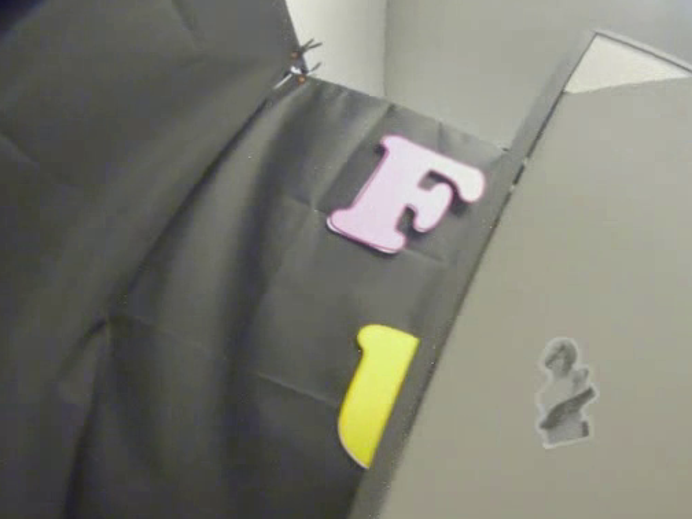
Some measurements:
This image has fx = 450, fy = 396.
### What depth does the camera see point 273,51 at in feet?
4.0

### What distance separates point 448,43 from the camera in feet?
8.0

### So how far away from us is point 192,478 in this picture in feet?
2.6

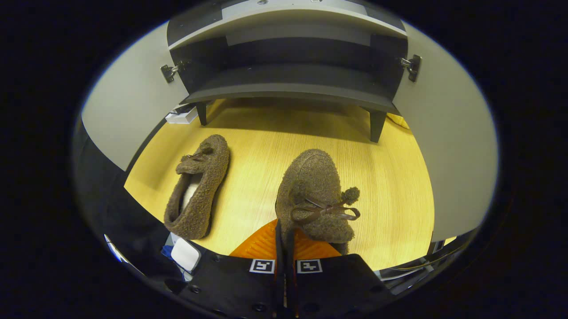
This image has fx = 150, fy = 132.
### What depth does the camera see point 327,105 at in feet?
1.3

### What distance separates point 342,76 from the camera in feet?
0.8

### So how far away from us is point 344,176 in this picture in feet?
0.8

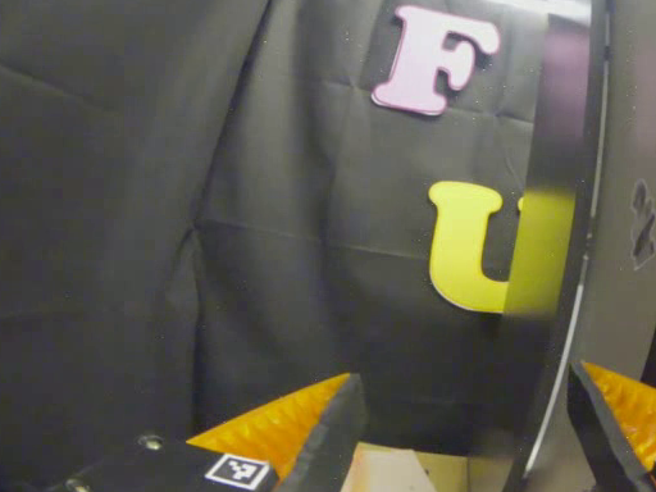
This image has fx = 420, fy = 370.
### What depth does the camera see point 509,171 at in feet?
3.1

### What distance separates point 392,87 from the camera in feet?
3.2

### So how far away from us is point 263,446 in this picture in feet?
0.3

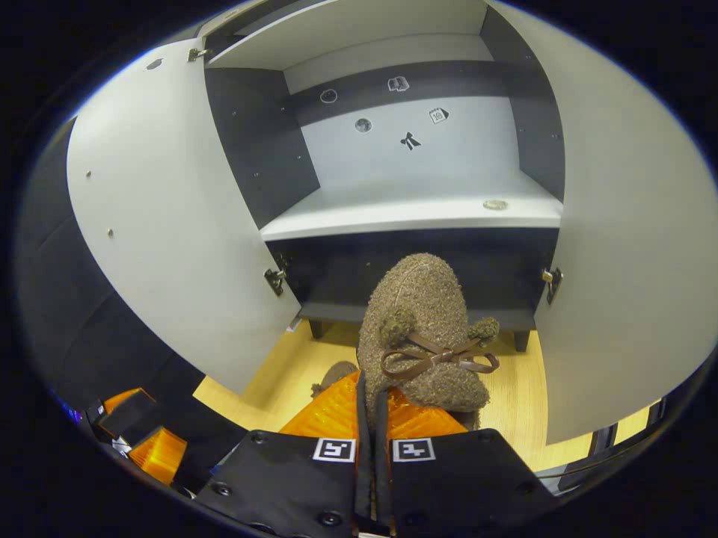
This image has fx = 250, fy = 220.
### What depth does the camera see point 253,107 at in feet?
1.1

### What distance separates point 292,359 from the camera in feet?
1.7

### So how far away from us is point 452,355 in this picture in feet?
0.4

